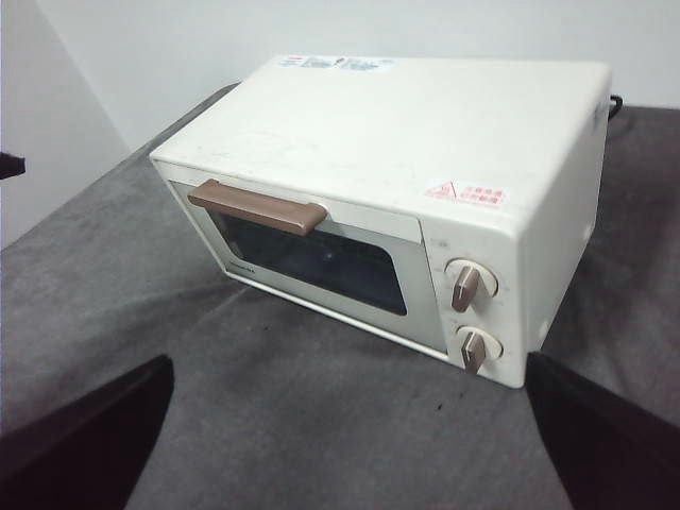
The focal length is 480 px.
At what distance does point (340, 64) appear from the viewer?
51.0 cm

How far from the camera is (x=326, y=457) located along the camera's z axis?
0.419m

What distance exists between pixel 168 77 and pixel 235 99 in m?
0.751

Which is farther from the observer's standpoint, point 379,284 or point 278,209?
point 379,284

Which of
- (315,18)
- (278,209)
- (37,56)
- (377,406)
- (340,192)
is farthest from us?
(37,56)

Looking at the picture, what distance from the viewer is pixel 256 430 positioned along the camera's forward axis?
0.456 meters

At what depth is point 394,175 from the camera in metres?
0.340

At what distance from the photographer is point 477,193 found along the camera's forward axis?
0.996 feet

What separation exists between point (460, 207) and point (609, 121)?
47.2 cm

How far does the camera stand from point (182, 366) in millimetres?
537

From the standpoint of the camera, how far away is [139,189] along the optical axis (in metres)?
0.849

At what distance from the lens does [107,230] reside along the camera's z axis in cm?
77.9

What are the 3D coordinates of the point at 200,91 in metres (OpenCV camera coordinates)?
(-0.347, -0.379, 1.127)

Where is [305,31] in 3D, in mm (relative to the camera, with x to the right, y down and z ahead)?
(-76, -393, 852)

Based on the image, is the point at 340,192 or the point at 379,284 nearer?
the point at 340,192

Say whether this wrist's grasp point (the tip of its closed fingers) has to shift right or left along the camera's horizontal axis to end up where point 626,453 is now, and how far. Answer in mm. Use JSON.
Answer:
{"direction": "right", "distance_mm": 47}

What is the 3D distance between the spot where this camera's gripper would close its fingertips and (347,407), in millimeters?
344

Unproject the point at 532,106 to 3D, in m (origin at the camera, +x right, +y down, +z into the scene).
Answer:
(0.137, -0.109, 0.359)

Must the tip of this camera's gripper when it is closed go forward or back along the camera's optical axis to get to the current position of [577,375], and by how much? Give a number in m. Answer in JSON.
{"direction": "back", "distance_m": 0.017}

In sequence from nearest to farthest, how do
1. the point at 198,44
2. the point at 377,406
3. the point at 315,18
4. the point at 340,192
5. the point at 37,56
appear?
the point at 340,192 < the point at 377,406 < the point at 315,18 < the point at 198,44 < the point at 37,56

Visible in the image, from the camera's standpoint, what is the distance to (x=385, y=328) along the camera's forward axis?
0.462 m

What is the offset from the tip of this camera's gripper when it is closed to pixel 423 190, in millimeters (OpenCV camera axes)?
(49, -72, 196)

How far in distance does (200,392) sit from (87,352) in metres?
0.187

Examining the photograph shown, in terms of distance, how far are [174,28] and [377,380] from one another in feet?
2.981

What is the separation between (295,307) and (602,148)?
34.9cm

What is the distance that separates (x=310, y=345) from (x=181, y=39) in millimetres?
828
